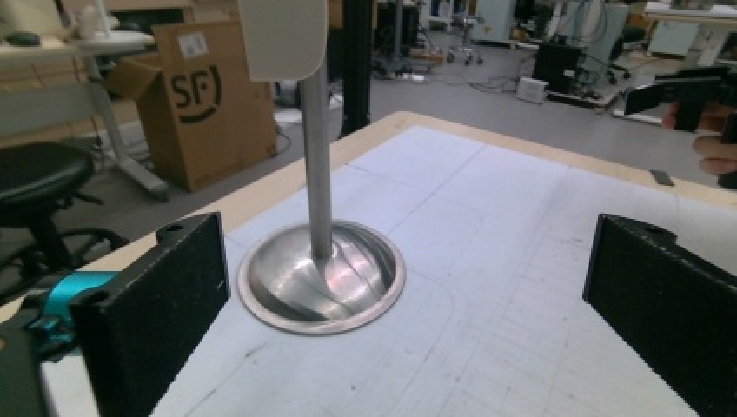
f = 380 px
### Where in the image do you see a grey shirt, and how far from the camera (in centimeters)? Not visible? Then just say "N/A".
N/A

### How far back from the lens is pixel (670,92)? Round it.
The depth is 36cm.

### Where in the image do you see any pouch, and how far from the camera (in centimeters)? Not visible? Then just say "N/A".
N/A

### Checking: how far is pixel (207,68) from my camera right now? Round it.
About 152cm from the camera.

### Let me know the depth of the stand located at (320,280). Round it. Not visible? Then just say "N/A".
Close to 32cm.

